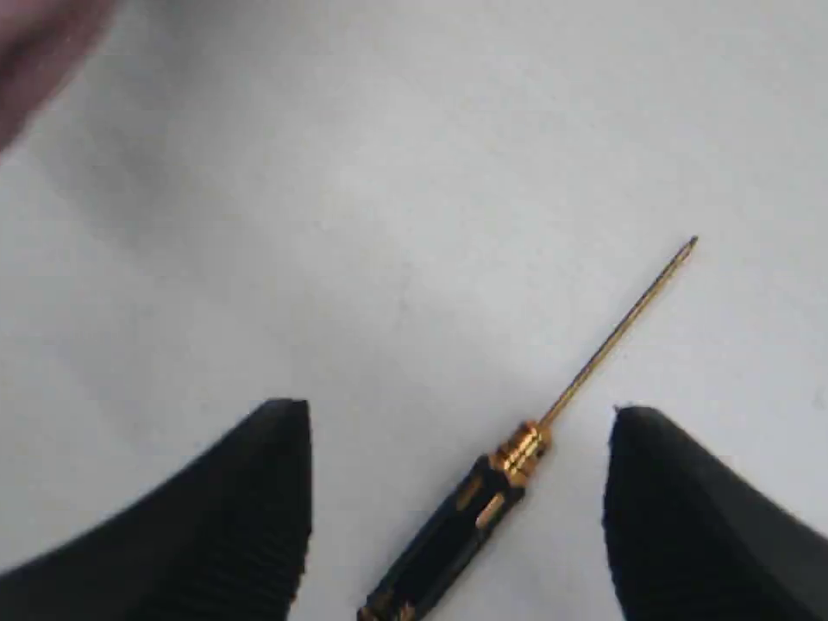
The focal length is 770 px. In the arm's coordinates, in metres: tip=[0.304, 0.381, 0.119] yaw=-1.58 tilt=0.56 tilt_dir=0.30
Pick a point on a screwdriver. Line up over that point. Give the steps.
Screwdriver: pixel (486, 501)
Where the gripper would land: (526, 436)
Offset right in the image ≈ -0.012 m
Offset up in the image ≈ -0.020 m
Image right, in the arm's axes = (cos(yaw), sin(yaw)) = (cos(-1.58), sin(-1.58)) = (-0.009, -1.000)
Image up, in the arm's axes = (-sin(yaw), cos(yaw)) = (1.000, -0.009)
Move = offset right * image right + offset up * image up = -0.012 * (-0.009, -1.000) + (-0.020) * (1.000, -0.009) = (-0.020, 0.012) m
Goal = tip + move = (0.304, 0.381) + (-0.020, 0.012) = (0.284, 0.393) m
Length of the move = sqrt((-0.020)^2 + 0.012^2) = 0.023 m
Lined up before moving (within 0.02 m)? 0.023 >= 0.02, so no
